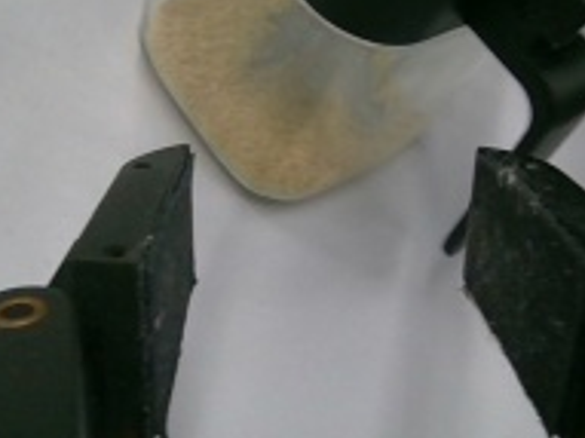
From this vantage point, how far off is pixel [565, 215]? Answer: Maybe 8.5 cm.
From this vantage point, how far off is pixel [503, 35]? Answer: Maybe 12.2 cm.
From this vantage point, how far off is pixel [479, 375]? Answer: Maybe 17.4 cm.
